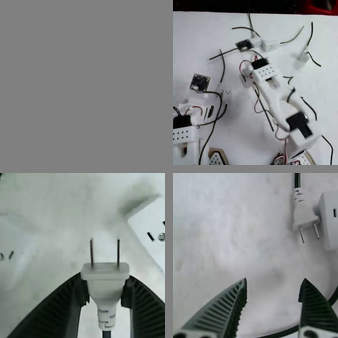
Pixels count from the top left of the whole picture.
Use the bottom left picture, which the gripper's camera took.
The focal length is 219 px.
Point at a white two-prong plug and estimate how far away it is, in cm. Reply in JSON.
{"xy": [105, 275], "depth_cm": 12.2}
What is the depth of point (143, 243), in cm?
16.2
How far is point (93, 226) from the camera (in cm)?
16.2
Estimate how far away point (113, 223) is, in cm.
16.1
